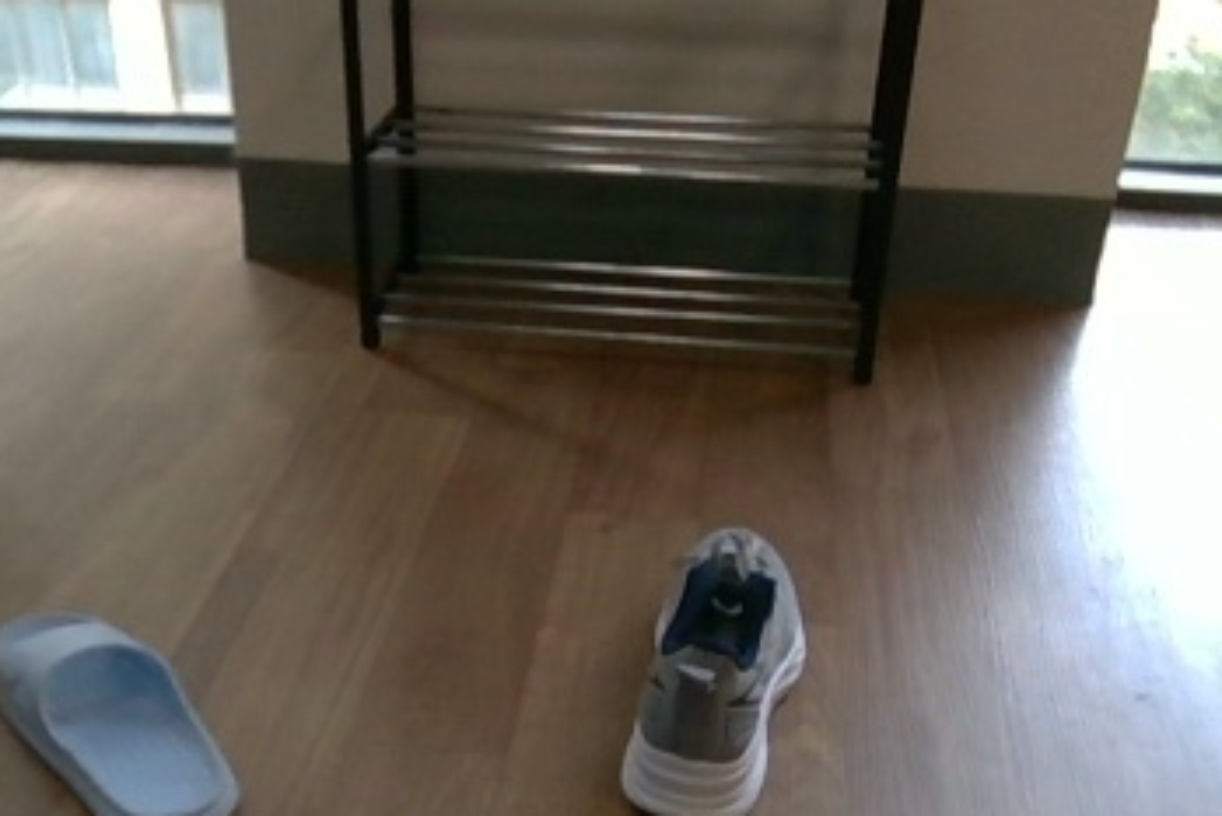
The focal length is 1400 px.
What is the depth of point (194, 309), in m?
1.487
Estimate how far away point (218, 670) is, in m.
0.948
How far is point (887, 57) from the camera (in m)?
1.307
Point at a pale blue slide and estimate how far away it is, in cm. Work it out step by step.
Position in the image: (99, 705)
Edges: (59, 772), (170, 671)
Span in the image = sqrt((170 - 59)**2 + (772 - 671)**2) = 150 px
Physical span ~ 9.2 cm
Distance = focal length * physical span / span in the image = 1400 * 9.2 / 150 = 85.9 cm
